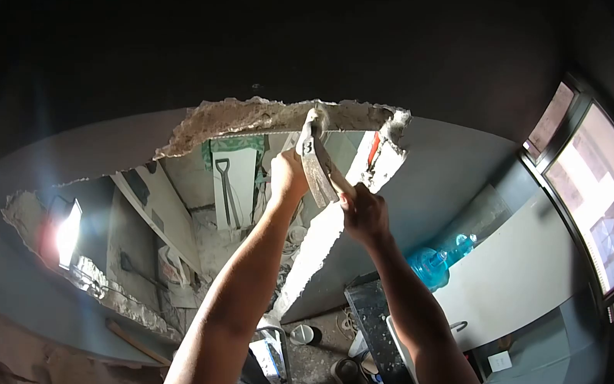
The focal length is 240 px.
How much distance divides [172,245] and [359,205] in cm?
191.1

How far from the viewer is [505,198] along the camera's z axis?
1.124m

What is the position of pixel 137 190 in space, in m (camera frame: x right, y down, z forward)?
(-1.072, -0.027, 1.226)

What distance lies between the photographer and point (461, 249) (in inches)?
53.81

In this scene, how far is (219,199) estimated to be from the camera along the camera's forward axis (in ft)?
7.951

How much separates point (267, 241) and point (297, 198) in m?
0.096

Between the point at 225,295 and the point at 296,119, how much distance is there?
336 millimetres

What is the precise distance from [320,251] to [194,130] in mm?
676

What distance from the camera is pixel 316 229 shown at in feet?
2.856

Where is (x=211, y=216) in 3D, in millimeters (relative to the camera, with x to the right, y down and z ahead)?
(-1276, 312, 2997)

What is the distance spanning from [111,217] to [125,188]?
31.6cm

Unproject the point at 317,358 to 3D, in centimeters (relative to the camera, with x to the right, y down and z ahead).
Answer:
(11.5, 166.5, 195.3)

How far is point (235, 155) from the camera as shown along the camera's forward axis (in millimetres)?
2276

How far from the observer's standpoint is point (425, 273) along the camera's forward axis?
1216mm

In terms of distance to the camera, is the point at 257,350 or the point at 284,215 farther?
the point at 257,350

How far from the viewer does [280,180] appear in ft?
1.398

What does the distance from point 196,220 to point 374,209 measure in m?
3.055

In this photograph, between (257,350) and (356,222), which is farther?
(257,350)

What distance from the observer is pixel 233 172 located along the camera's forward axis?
7.779 ft

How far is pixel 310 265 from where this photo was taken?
0.997 meters
